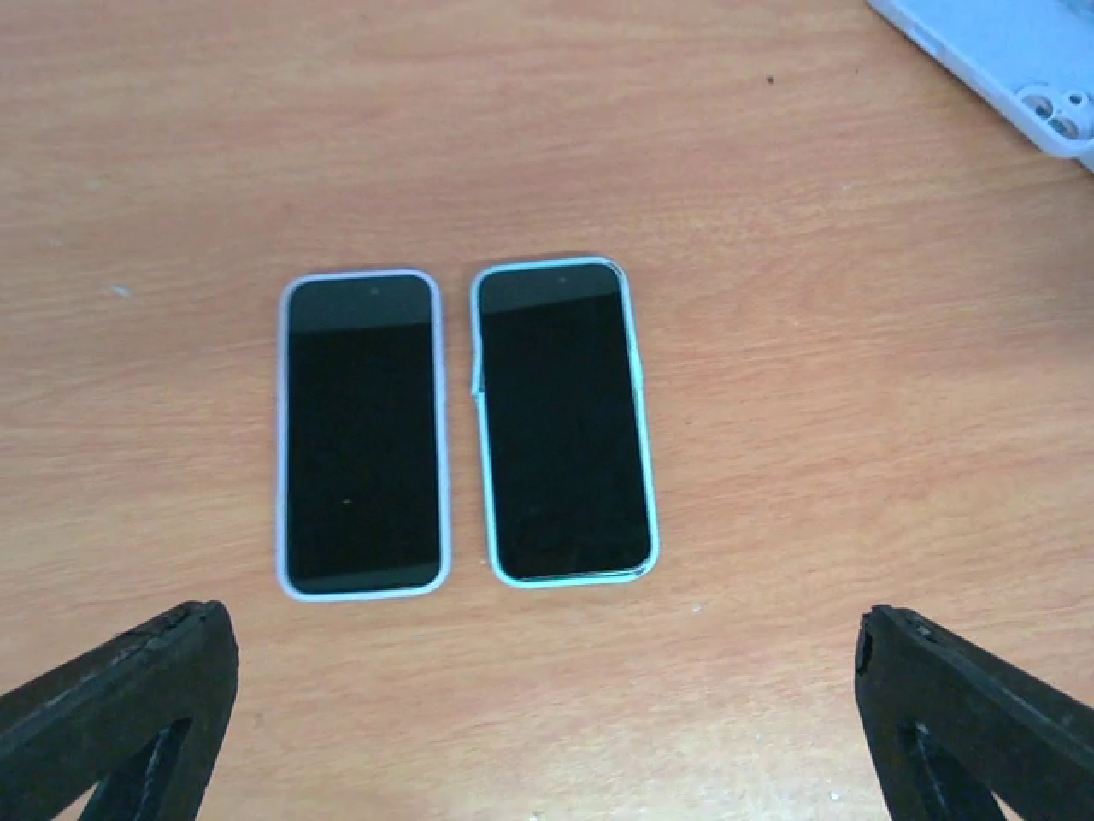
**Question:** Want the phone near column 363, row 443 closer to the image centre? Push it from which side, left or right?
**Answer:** Left.

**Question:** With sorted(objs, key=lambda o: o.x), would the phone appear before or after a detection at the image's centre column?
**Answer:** Before.

